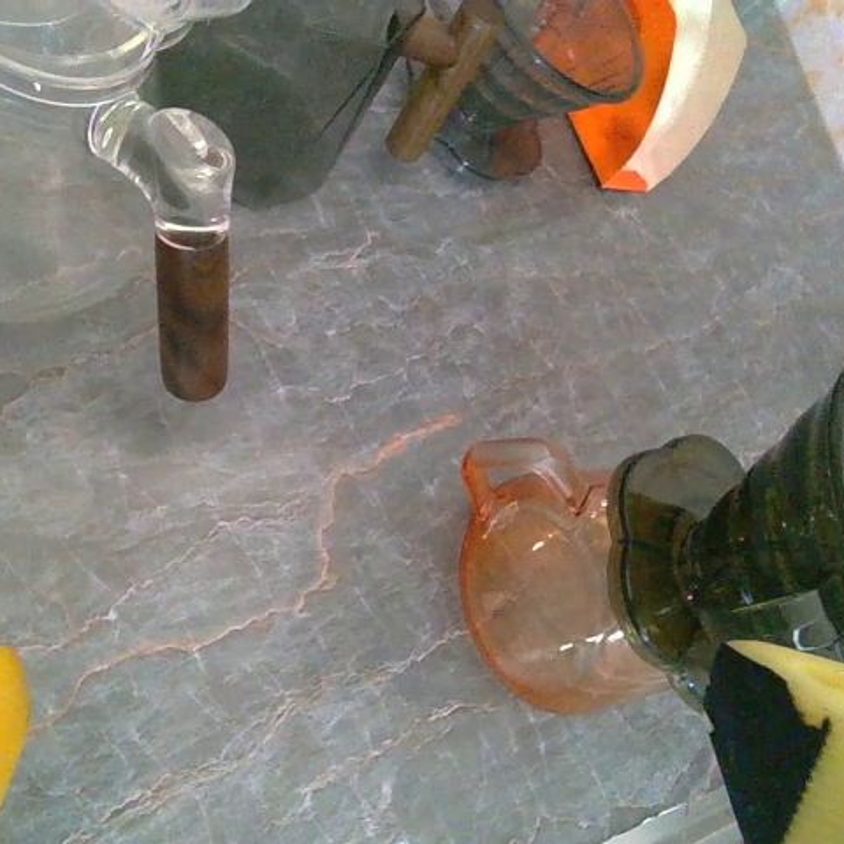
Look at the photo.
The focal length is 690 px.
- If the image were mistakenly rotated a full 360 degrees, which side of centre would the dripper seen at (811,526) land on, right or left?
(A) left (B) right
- (B)
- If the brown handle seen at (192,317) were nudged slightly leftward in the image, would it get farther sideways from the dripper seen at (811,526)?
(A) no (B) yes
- (B)
